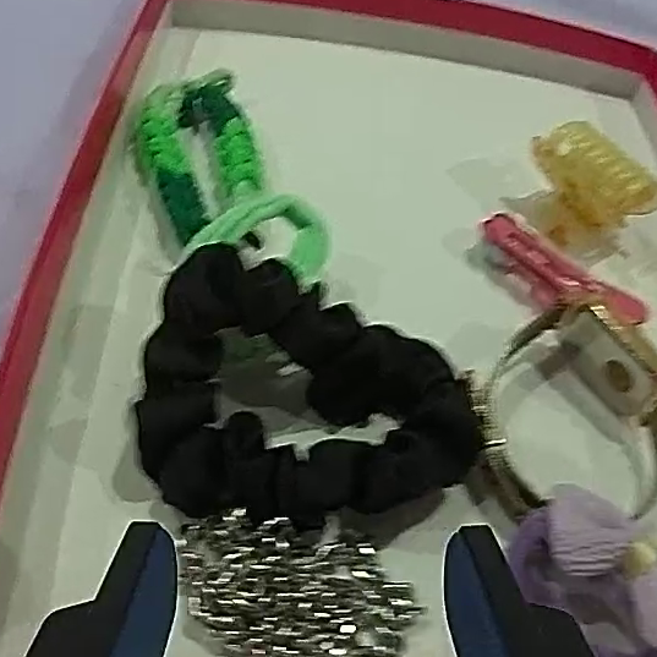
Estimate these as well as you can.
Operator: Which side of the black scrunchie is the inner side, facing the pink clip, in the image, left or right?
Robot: right
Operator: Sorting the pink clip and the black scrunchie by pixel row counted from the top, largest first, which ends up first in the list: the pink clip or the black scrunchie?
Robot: the black scrunchie
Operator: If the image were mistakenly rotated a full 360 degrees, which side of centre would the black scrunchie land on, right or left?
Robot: left
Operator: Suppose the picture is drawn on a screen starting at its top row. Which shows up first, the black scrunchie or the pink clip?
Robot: the pink clip
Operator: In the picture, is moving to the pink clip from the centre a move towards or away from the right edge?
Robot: towards
